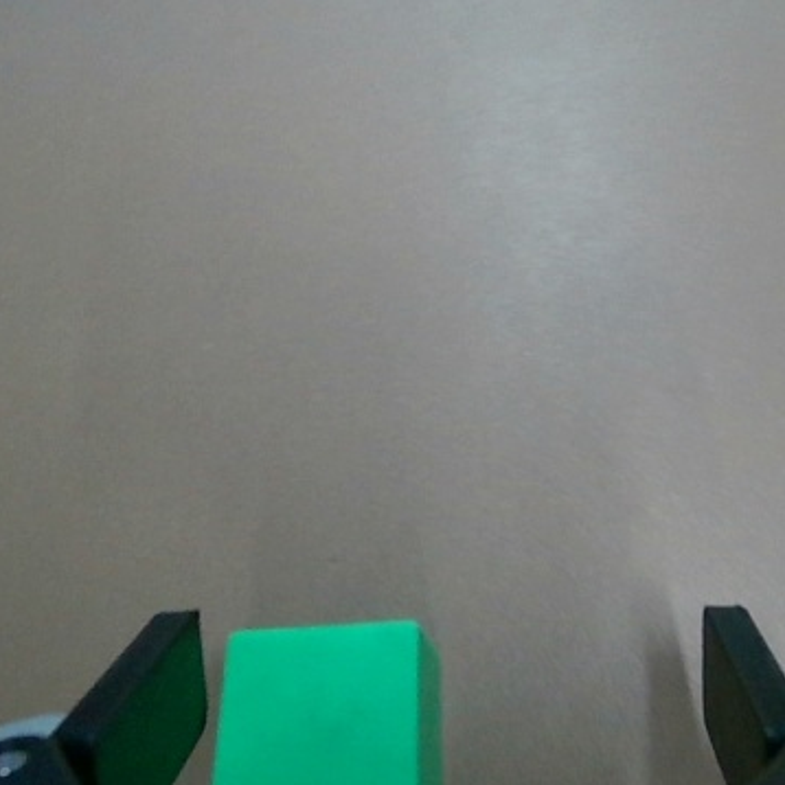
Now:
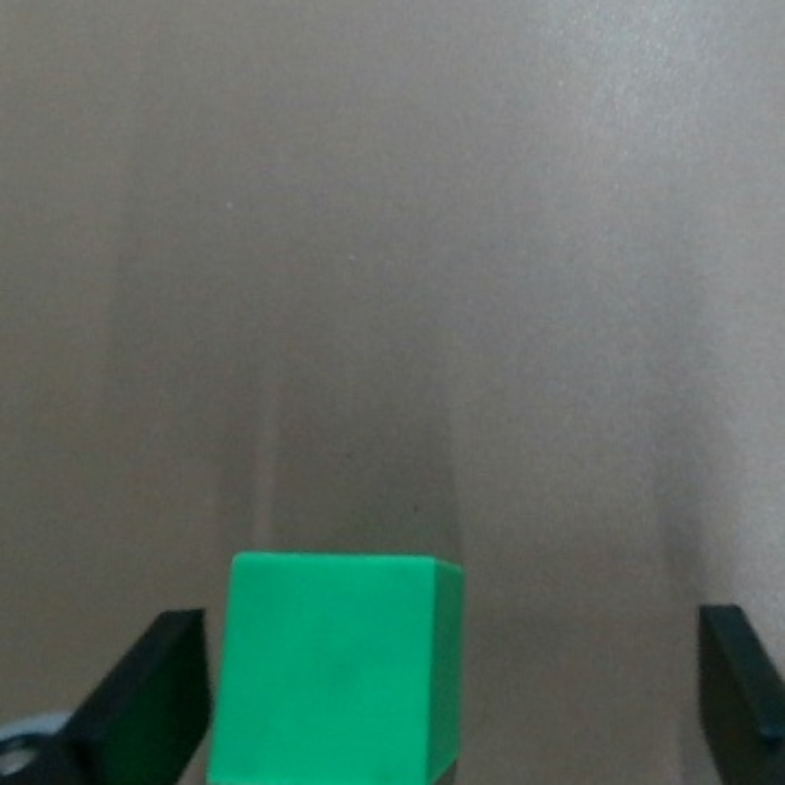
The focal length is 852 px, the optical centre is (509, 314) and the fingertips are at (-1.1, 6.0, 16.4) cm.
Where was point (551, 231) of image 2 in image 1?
[502, 346]
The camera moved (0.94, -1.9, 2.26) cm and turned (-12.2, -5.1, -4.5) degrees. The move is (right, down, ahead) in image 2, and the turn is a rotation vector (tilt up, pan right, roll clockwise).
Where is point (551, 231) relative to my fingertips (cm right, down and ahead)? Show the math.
Same point in image 1: (502, 346)
Lens distortion: small
Without the rotation = (502, 346) rotated by (12.2, 5.1, 4.5) degrees = (583, 165)
Shift in y = 165 - 231 = -66 px
Pixels from centre = 165 - 314 = -149 px
Depth = (focal length × move down - pixels from centre × move ahead) / shift = (852 × (-1.9) - (-149) × 2.26) / (-66) = (-1618.8 - (-336.74)) / (-66) = -1282.06 / (-66) = 19.4 cm
Right of the camera = (x - centre x) × depth / focal length = (551 - 509) × 19.4 / 852 = 1.0 cm
Down from the camera = (y - centre y) × depth / focal length = (231 - 314) × 19.4 / 852 = -1.9 cm
Offset = (right, down, depth) - fingertips = (1.0, -1.9, 19.4) - (-1.1, 6.0, 16.4) = (2.1, -7.9, 3.0) cm
If I closed now, would that point be between the fingertips? no
